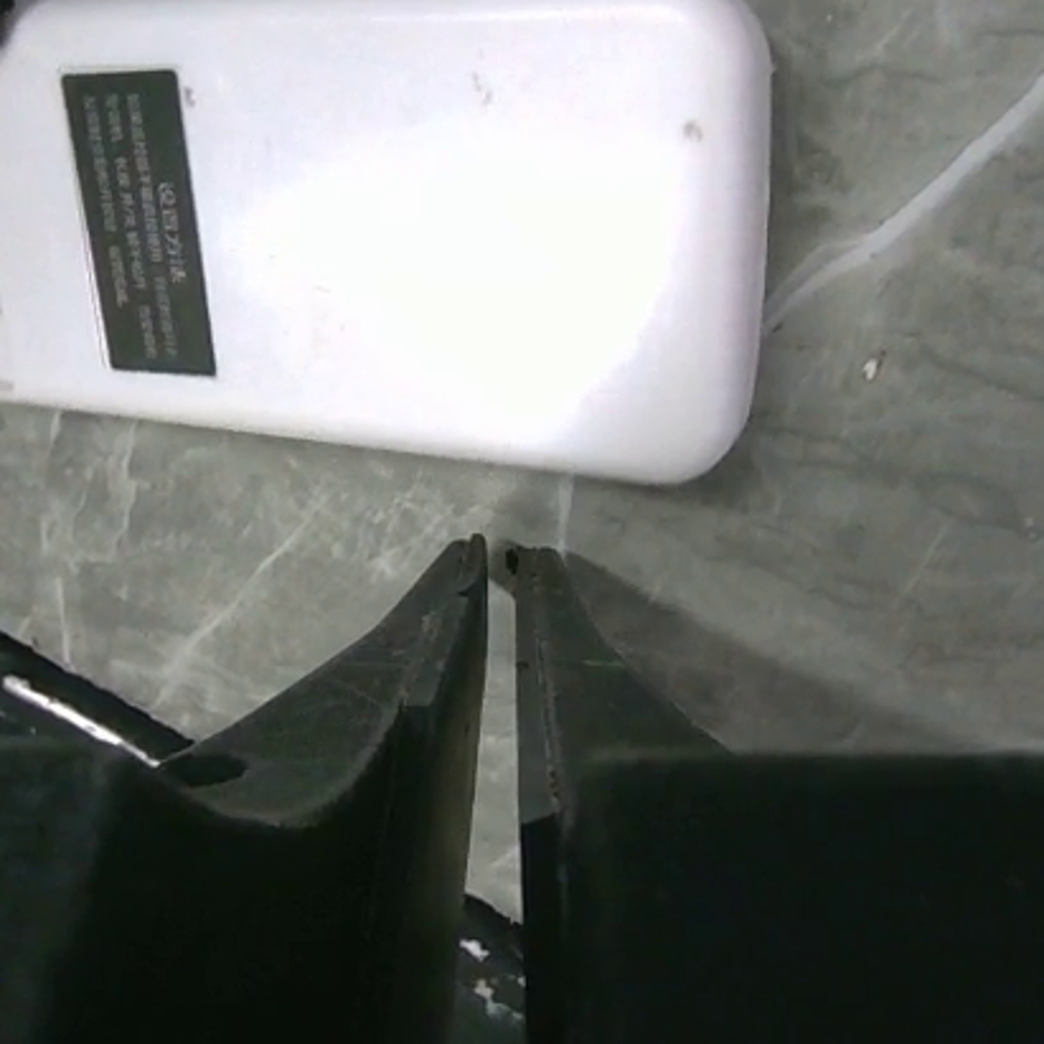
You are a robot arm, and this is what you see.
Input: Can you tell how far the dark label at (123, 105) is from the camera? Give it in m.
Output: 0.13 m
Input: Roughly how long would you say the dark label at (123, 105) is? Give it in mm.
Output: 36 mm
